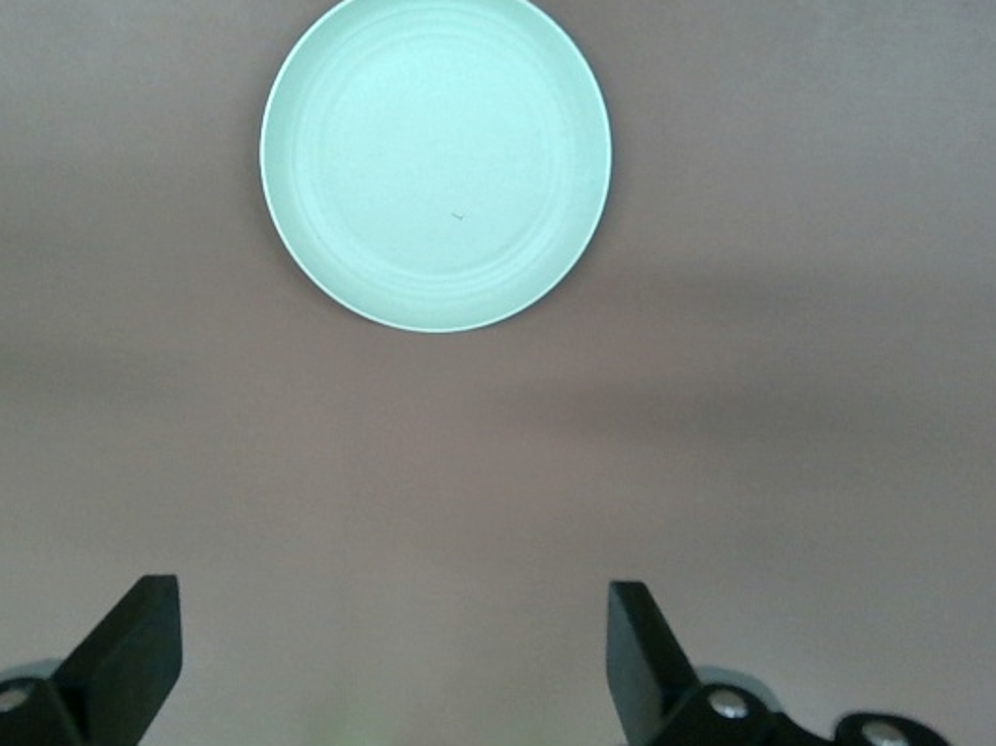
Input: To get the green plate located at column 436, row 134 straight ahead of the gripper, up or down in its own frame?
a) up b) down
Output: a) up
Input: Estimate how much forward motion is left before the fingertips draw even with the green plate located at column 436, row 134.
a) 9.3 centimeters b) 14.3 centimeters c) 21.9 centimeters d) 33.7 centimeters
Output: d) 33.7 centimeters
